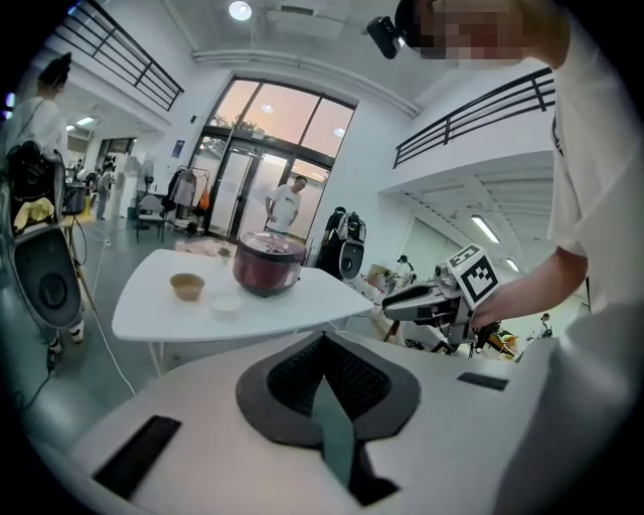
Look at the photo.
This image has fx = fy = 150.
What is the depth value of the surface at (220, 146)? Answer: 279.5 centimetres
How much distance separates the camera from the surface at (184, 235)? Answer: 267.0 centimetres
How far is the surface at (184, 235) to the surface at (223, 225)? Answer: 94.3 centimetres
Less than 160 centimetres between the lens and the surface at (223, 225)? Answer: no
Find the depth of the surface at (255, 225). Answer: 343.0 centimetres
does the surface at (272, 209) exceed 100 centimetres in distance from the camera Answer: yes
